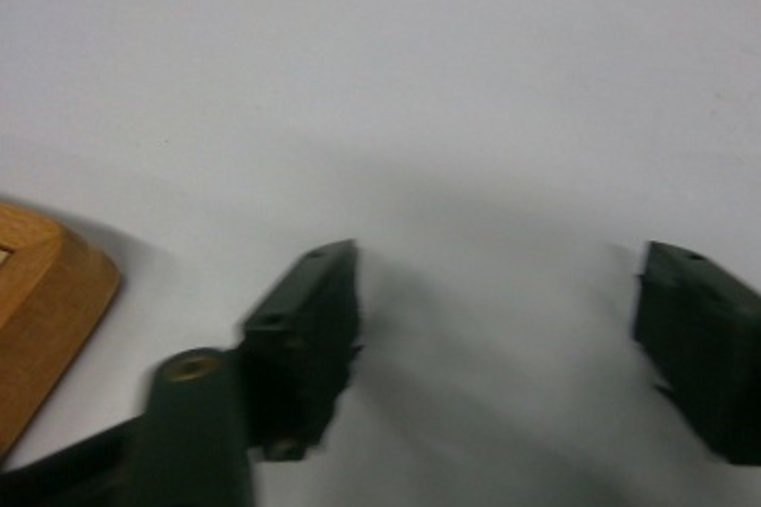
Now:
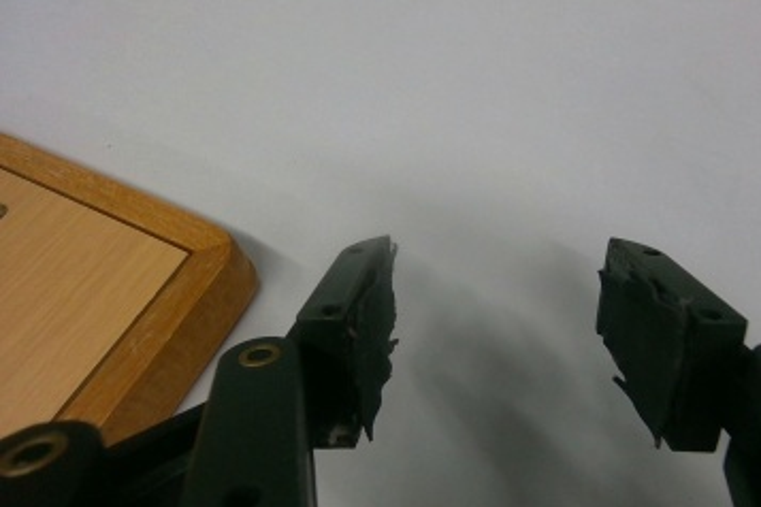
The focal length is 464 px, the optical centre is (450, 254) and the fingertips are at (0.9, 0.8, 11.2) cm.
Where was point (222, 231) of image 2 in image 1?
[54, 223]
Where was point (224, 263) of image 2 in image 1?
[53, 260]
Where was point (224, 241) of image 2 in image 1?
[55, 235]
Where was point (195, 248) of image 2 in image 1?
[16, 246]
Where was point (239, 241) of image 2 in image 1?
[88, 235]
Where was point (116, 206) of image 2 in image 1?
out of view
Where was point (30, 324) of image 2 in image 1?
out of view
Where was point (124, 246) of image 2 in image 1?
out of view
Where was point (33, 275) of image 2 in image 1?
out of view
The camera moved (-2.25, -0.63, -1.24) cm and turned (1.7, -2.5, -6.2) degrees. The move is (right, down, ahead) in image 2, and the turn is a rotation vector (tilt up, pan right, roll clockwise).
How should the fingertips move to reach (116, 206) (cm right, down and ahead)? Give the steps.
Match in image 1: out of view, so can't triangulate
Depth ≈ 13.7 cm
Right of the camera = (x - centre x) * depth / focal length = (116 - 450) * 13.7 / 464 = -9.9 cm
Down from the camera = (y - centre y) * depth / focal length = (206 - 254) * 13.7 / 464 = -1.4 cm
From the fingertips = (right, down, depth) - fingertips = (-9.9, -1.4, 13.7) - (0.9, 0.8, 11.2) = (-10.8, -2.2, 2.5) cm
Would the fingertips close on that exact spot? no
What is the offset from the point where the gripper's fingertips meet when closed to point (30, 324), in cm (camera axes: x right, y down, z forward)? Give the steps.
Match in image 1: out of view, so can't triangulate
Depth ≈ 12.1 cm
Right of the camera = (x - centre x) * depth / focal length = (30 - 450) * 12.1 / 464 = -11.0 cm
Down from the camera = (y - centre y) * depth / focal length = (324 - 254) * 12.1 / 464 = 1.8 cm
From the fingertips = (right, down, depth) - fingertips = (-11.0, 1.8, 12.1) - (0.9, 0.8, 11.2) = (-11.9, 1.0, 0.9) cm
Would the fingertips close on that exact spot? no
